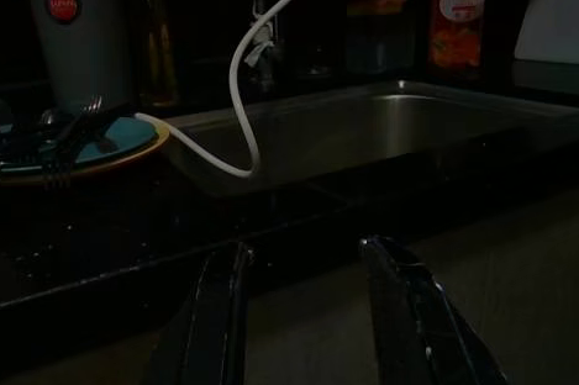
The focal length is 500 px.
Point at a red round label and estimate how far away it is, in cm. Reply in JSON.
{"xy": [63, 6], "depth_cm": 62.5}
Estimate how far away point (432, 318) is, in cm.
7.7
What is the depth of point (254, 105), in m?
0.818
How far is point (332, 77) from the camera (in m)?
0.919
